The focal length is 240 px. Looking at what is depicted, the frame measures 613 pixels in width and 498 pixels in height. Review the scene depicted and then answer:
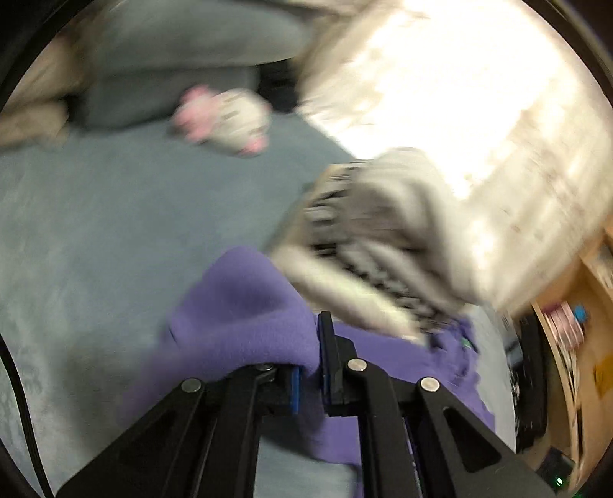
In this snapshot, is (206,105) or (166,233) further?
(206,105)

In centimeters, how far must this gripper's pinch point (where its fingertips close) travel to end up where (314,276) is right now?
16.8

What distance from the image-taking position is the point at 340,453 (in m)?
0.158

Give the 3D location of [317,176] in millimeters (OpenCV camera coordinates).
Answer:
(34, -236, 637)

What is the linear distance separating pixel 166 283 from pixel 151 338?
0.066 m

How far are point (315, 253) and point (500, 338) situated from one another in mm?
1119

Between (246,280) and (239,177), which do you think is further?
(239,177)

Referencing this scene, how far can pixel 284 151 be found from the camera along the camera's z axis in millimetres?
632

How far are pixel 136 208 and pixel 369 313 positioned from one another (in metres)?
0.343

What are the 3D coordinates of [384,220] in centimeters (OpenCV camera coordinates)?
(9.5, -4.7, 26.9)

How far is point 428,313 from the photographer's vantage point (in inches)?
12.20

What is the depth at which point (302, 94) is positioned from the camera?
1044 mm

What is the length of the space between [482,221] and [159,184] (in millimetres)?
1439

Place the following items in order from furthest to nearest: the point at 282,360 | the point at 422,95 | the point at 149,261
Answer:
the point at 422,95 → the point at 149,261 → the point at 282,360

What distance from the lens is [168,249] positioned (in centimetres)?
25.0

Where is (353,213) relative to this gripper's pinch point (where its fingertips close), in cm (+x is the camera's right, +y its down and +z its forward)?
(5.7, -8.9, 14.0)

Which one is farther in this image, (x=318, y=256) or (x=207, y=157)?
(x=207, y=157)

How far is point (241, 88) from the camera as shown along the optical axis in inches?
22.55

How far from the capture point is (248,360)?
79 mm

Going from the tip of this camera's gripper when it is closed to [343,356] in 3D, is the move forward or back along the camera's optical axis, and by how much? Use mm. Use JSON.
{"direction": "back", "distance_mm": 46}

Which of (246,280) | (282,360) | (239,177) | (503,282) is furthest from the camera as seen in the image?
(503,282)

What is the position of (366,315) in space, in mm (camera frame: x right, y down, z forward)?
(82, 73, 300)

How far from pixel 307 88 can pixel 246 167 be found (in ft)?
2.954

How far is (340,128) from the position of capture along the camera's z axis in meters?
1.098

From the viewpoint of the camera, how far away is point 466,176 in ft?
3.279

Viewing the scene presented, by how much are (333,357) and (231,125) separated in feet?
1.666

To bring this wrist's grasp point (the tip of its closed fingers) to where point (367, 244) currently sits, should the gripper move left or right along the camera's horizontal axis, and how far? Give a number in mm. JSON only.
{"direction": "right", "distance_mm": 78}
